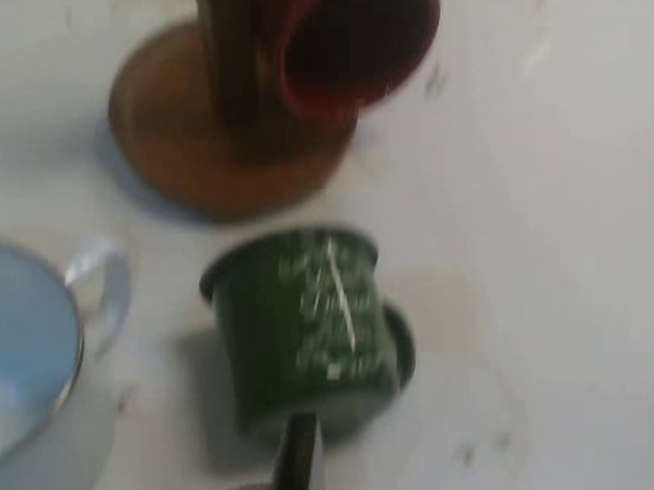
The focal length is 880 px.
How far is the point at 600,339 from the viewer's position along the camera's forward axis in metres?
0.478

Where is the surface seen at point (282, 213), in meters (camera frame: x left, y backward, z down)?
(0.026, -0.517, -0.019)

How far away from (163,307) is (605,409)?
24.1 cm

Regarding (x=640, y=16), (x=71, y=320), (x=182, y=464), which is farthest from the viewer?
(x=640, y=16)

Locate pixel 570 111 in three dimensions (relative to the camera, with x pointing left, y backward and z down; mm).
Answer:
(-156, -566, -86)

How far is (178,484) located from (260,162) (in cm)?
19.3

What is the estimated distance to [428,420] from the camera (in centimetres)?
44.9

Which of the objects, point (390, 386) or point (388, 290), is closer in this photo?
point (390, 386)

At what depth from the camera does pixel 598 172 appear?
0.540m

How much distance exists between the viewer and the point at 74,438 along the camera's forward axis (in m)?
0.376

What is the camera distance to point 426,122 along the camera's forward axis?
55.8cm

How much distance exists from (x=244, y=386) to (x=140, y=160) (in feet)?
0.585

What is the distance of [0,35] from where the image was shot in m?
0.582

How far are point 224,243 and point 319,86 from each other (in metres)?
0.107

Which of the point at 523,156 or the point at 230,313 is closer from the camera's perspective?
the point at 230,313

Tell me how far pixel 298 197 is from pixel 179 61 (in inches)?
4.88

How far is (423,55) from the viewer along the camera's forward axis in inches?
19.49

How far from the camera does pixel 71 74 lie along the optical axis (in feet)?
1.860

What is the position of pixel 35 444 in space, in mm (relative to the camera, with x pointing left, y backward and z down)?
(113, -343, 77)

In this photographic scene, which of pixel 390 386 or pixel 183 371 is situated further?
pixel 183 371

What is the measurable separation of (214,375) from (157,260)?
0.079 metres

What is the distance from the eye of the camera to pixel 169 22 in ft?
1.953

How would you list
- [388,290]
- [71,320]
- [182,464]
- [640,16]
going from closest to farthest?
[71,320], [182,464], [388,290], [640,16]
